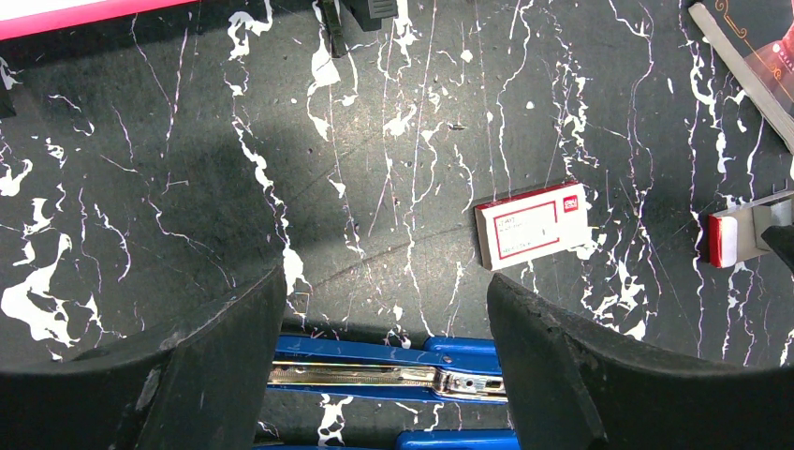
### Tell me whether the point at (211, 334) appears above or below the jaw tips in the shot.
In the shot, the point at (211, 334) is below the jaw tips.

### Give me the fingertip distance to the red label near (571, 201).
The gap is 15.3 centimetres.

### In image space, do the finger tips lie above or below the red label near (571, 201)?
In the photo, the finger tips are below the red label near (571, 201).

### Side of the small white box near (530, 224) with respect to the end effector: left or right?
I'm going with right.

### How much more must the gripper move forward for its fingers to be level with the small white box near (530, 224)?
Something like 7.5 centimetres.

